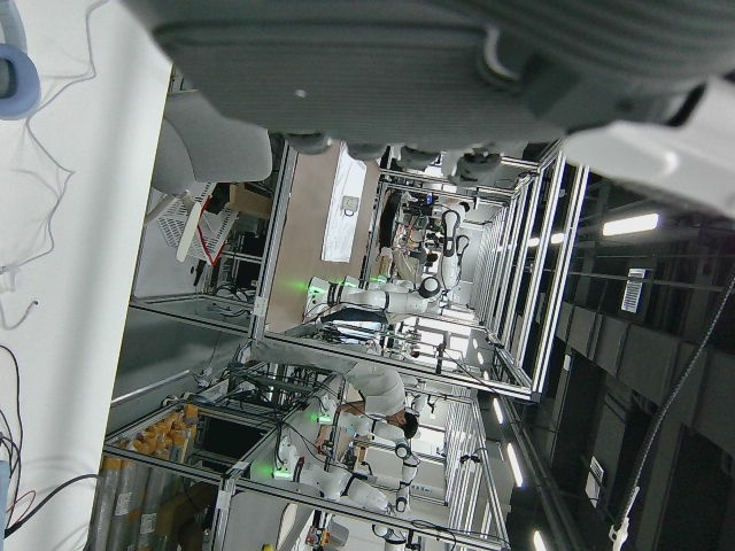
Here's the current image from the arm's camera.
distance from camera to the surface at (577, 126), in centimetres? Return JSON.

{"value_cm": 10.0}

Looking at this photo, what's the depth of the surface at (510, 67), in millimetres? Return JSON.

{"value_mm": 94}

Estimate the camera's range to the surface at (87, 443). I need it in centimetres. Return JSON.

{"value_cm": 103.6}

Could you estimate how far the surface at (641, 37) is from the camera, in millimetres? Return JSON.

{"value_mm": 79}

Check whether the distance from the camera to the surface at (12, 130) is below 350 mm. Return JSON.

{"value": false}

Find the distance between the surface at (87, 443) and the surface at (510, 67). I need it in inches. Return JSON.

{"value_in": 45.8}

